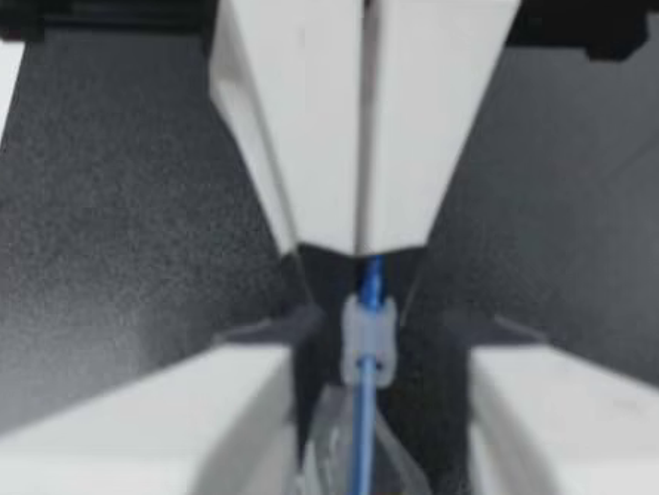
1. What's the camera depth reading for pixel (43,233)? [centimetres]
32.6
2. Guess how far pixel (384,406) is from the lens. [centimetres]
30.3
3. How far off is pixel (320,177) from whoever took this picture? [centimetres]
16.2
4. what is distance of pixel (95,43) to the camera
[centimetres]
36.8
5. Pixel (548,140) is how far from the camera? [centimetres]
35.8
